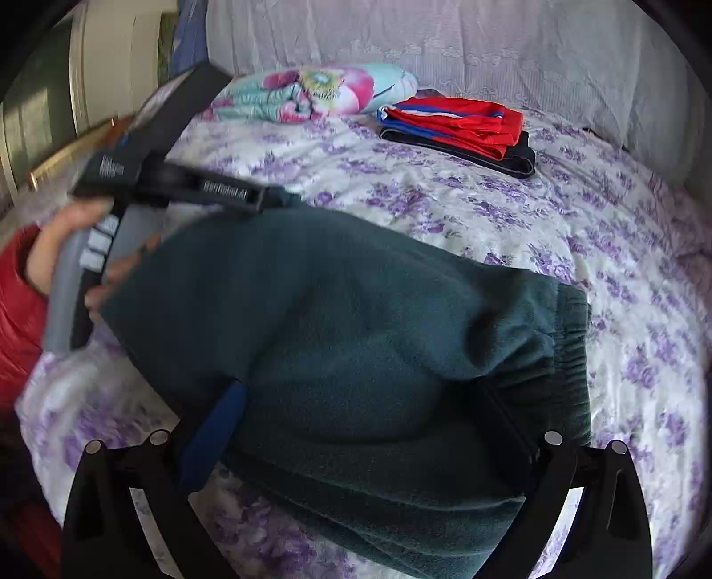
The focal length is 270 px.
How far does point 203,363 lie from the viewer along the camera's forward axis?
10.0cm

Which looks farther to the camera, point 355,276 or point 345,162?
point 345,162

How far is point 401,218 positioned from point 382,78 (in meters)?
0.514

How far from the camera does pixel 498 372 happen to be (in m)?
0.097

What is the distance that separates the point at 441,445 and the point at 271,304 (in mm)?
90

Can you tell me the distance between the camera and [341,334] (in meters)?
0.104

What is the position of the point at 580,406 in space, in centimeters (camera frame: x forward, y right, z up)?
(7.8, 9.1, -4.2)

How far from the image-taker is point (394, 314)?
4.22 inches

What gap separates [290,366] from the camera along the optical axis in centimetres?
10.1

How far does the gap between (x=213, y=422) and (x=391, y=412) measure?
6.3cm

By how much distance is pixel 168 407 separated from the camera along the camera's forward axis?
0.096 meters

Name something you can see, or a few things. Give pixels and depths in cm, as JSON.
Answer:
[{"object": "folded green fleece pants", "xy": [356, 312], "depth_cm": 11.0}]

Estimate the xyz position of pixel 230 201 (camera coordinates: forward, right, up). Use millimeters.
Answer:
(143, -75, 61)

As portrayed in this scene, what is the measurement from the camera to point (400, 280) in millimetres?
119

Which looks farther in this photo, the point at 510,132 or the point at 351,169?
the point at 510,132

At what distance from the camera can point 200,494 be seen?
73 mm

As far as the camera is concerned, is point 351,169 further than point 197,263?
Yes

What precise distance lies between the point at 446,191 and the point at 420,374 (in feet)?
0.722
